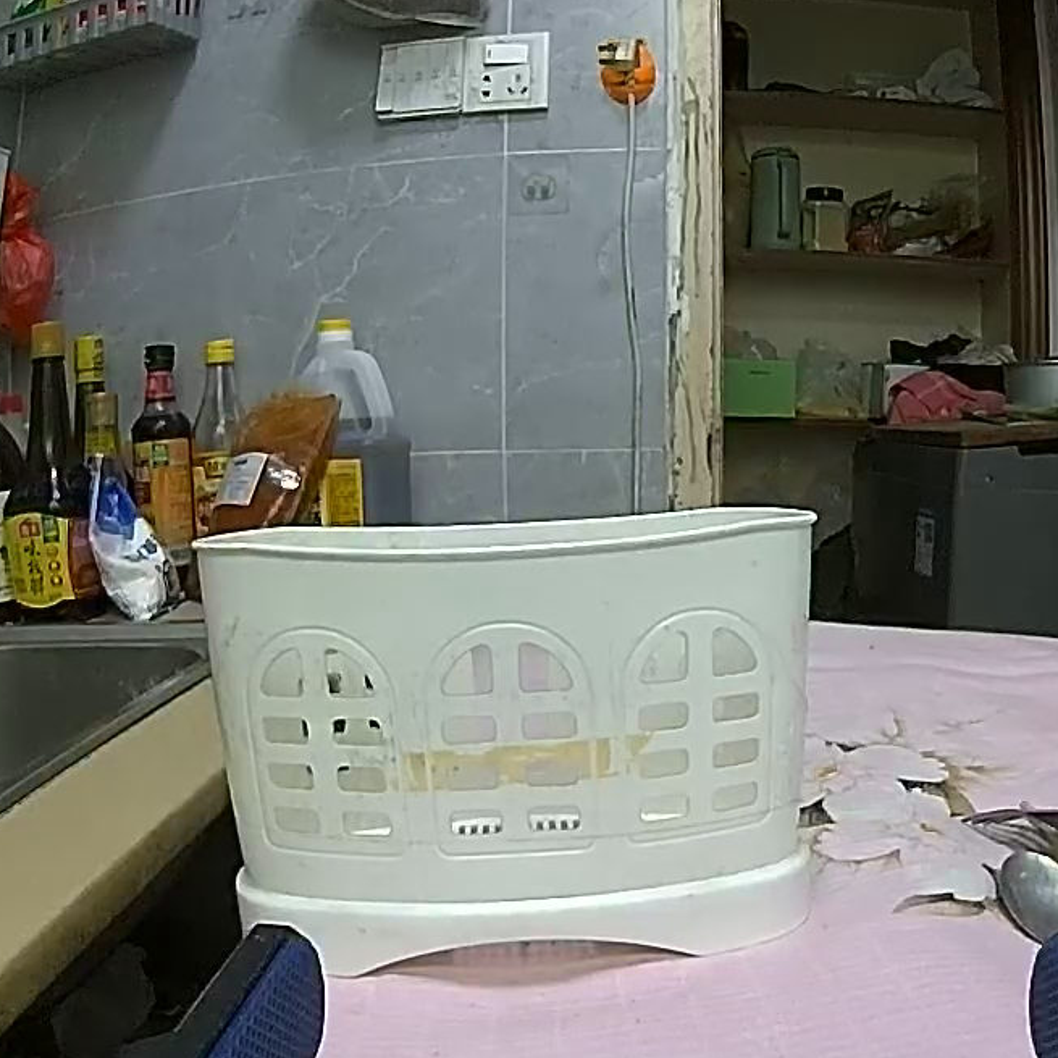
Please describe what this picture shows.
The picture shows a kitchen with a slotted plastic holder standing on a floral-patterned cloth, with a sink edge and assorted bottles to the left and cluttered shelves in the background.
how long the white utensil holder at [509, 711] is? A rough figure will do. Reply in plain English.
close to 176 millimeters
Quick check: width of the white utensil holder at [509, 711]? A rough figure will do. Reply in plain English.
That'd be about 119 millimeters.
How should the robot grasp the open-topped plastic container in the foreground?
Grip it gently by its upper rim.
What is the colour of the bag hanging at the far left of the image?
Red
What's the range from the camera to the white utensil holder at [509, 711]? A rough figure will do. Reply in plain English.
The camera is 270 millimeters from the white utensil holder at [509, 711].
